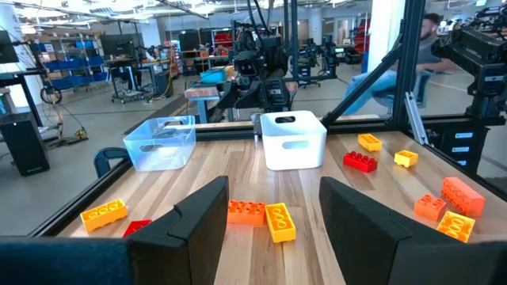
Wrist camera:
If you compare how far the white bin near (x=293, y=139) and the small orange rectangular plastic brick near (x=247, y=212) are from the gripper's fingertips, which one is closer?
A) the small orange rectangular plastic brick
B) the white bin
Answer:
A
Horizontally, is the orange block near (x=458, y=193) on the left of the gripper?
A) Yes
B) No
Answer:
B
in the photo, does the white bin near (x=293, y=139) have to go down or up to get to the orange block near (x=458, y=193)?
A) up
B) down
Answer:
B
Would a 50 cm advance of the gripper push its fingertips past the spot where they're even with the orange block near (x=458, y=193)?
A) Yes
B) No
Answer:
A
